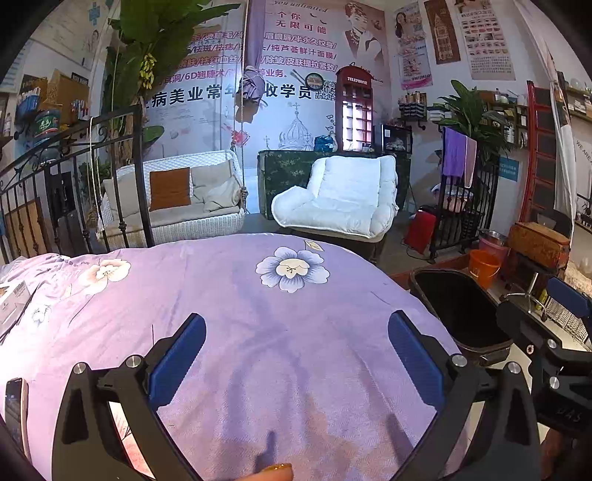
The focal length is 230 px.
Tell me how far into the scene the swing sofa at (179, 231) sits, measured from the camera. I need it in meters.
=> Looks like 1.280 m.
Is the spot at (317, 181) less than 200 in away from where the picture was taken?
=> yes
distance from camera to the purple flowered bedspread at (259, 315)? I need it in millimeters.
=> 331 mm, roughly.
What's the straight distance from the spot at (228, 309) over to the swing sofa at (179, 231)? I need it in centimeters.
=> Straight line: 114.9 cm.
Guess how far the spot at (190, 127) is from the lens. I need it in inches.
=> That's 81.4 in.
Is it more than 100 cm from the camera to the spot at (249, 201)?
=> yes
